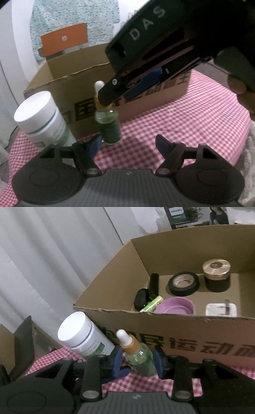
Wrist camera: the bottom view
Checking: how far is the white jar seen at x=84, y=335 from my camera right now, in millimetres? Depth: 200 millimetres.
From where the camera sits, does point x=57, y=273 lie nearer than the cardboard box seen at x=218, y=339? nope
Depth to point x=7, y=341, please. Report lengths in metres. About 0.605 metres from the camera.
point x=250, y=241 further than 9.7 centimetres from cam yep
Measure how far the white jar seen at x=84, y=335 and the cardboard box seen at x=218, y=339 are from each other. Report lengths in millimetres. Around 160 millimetres.
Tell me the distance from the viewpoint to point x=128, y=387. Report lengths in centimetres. It's roughly 22.1 centimetres from the lens.
